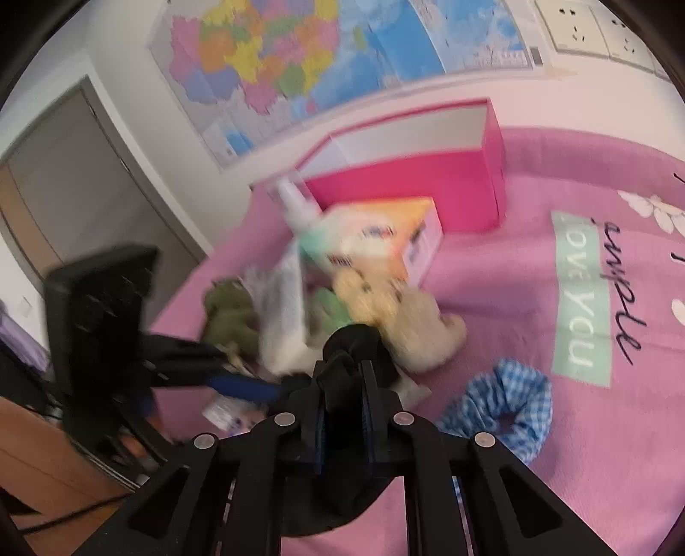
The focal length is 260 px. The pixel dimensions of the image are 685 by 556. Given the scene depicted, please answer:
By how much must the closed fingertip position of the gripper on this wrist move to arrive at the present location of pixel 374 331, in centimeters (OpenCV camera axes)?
(1.6, -2.0, 1.7)

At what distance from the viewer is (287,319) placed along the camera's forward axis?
194mm

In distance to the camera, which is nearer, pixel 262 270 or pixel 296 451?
pixel 296 451

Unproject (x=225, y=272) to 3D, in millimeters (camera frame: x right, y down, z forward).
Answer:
(-223, -53, 456)

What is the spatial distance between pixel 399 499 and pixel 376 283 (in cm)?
14.1

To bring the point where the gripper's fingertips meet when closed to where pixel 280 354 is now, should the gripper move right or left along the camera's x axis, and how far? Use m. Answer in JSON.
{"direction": "left", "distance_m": 0.047}

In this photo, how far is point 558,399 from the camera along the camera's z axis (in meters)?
0.112

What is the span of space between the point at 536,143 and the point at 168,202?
64.46 inches

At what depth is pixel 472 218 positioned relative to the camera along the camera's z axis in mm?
225

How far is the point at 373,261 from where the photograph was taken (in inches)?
8.17

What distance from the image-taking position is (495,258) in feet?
0.675

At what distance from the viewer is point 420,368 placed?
0.475 feet

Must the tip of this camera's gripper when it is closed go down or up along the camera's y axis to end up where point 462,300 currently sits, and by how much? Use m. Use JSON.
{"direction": "up", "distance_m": 0.037}

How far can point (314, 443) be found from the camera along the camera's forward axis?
70 millimetres

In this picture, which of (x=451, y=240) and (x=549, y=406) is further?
(x=451, y=240)

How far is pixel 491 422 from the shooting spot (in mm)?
111

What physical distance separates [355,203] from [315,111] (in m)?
0.312

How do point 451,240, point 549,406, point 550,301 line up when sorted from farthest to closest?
point 451,240
point 550,301
point 549,406

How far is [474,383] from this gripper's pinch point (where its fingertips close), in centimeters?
7.4

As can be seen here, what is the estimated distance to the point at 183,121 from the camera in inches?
24.71

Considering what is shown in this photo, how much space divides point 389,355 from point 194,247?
1.582 m

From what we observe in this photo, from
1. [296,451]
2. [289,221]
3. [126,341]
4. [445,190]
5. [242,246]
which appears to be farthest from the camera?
[242,246]

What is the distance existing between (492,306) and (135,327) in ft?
0.825

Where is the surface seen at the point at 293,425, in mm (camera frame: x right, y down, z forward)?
(-16, 39, 75)

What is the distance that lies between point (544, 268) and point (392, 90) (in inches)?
13.93

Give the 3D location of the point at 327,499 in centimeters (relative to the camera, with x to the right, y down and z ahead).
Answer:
(-0.8, 8.8, 9.3)
